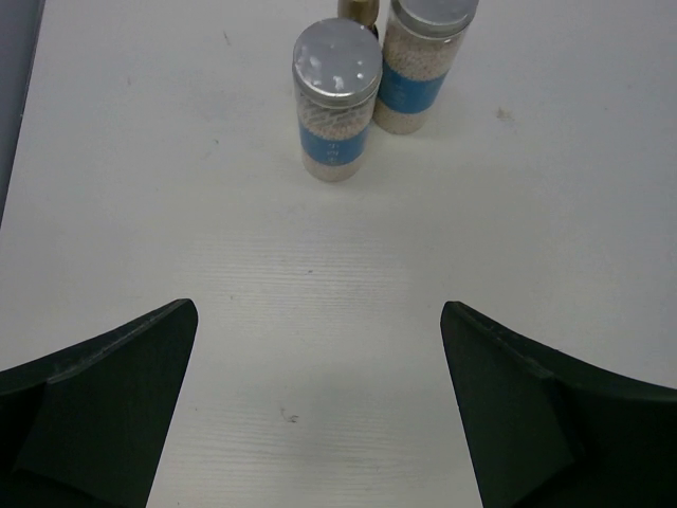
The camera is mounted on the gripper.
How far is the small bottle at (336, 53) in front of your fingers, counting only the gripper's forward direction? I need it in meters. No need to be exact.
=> That'd be 0.18 m.
